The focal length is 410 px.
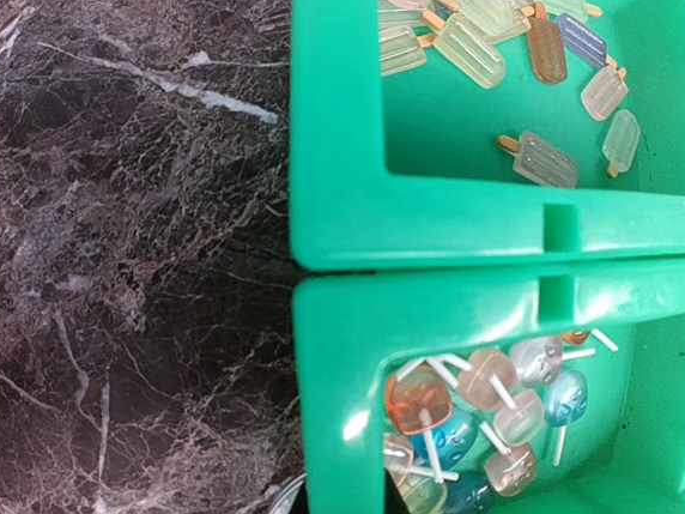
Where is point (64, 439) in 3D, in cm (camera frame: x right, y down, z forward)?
(-11.5, 7.4, 13.1)

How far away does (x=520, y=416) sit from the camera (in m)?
0.133

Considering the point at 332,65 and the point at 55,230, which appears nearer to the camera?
the point at 332,65

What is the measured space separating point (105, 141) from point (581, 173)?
0.184 metres

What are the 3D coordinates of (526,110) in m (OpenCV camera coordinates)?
(0.067, -0.054, 0.134)

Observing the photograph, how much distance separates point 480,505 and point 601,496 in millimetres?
64

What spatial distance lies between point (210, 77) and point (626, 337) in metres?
0.204

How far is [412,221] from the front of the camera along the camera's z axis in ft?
0.156

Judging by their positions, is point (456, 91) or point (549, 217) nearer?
point (549, 217)

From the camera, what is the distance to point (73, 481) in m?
0.131

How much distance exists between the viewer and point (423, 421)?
12.4 cm

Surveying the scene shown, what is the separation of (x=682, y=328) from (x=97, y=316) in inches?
9.10

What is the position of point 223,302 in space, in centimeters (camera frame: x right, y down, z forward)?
(-4.4, 1.7, 14.6)

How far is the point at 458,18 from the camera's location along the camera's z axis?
0.407ft

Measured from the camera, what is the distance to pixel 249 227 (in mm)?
149

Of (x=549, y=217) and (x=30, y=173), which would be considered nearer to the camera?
(x=549, y=217)

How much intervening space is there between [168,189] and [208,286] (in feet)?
0.129

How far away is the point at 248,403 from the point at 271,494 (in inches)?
1.68

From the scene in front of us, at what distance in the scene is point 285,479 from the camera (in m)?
0.149

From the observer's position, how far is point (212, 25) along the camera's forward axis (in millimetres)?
145

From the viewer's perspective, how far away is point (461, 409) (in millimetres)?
130
